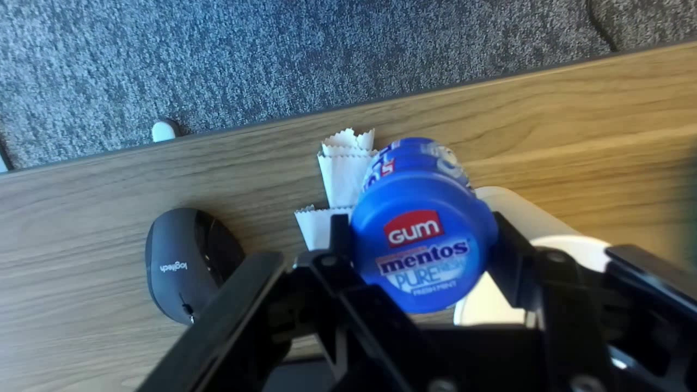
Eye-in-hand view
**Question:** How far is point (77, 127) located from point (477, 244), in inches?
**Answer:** 47.4

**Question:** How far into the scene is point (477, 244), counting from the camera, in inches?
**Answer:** 5.5

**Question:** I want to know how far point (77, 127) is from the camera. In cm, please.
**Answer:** 105.3

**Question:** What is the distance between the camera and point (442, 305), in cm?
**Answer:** 14.9

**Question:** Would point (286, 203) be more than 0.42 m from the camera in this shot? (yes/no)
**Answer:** no

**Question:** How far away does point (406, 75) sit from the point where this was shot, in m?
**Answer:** 0.943

